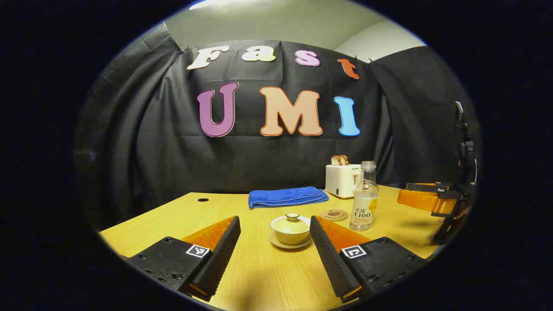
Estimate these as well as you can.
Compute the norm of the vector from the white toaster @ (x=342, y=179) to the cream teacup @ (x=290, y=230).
roughly 39 cm
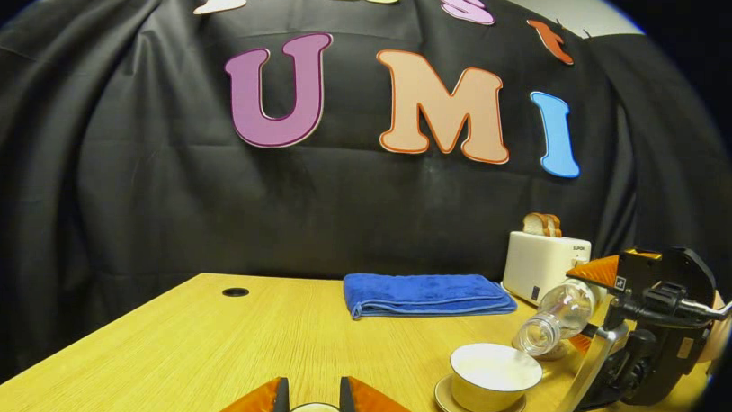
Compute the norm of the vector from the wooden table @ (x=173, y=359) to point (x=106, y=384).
roughly 9 cm
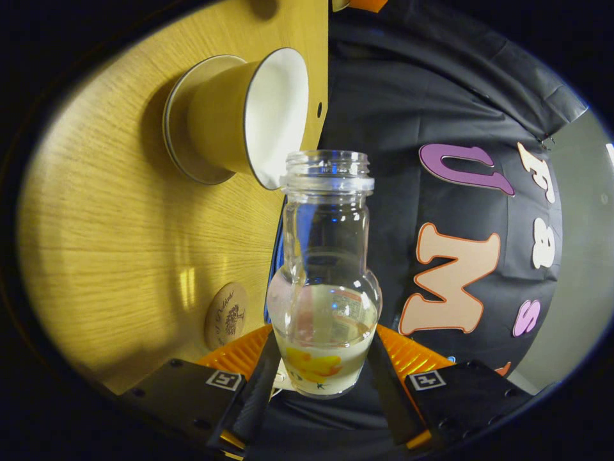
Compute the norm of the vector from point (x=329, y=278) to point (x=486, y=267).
roughly 64 cm
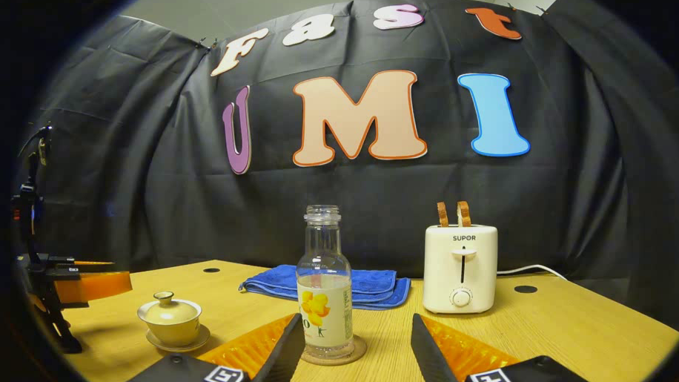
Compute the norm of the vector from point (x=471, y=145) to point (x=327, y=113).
roughly 40 cm
